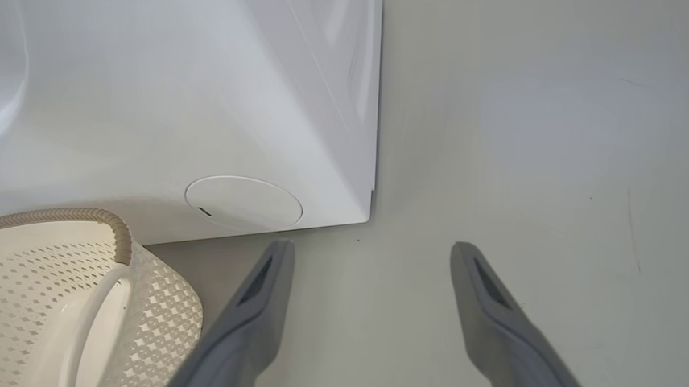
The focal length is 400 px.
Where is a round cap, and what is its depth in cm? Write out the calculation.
Position in the image: (244, 203)
Edge pixels: (185, 193), (301, 212)
Span in pixels = √((301 - 185)² + (212 - 193)²) = 118 px
Physical span ≈ 10.5 cm
Depth = focal length · physical span / span in pixels = 400 · 10.5 / 118 = 35.6 cm
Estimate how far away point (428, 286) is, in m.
0.359
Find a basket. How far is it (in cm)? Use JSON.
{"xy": [39, 216], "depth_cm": 37.7}
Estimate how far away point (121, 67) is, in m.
0.230
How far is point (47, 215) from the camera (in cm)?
37.5
